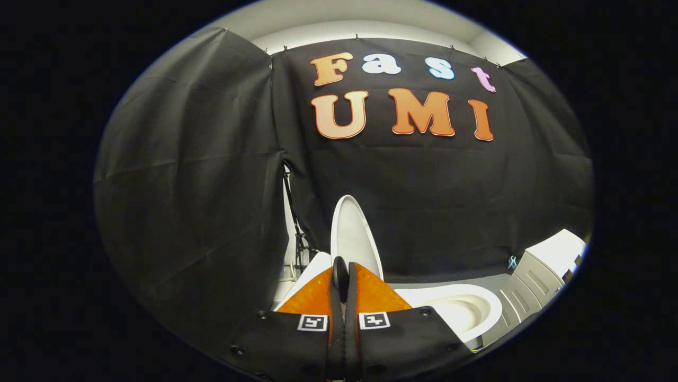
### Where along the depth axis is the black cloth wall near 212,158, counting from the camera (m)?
0.584 m

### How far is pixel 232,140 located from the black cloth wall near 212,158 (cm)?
17.1 cm

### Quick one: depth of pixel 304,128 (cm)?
107.8 cm

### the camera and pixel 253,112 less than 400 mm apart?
No

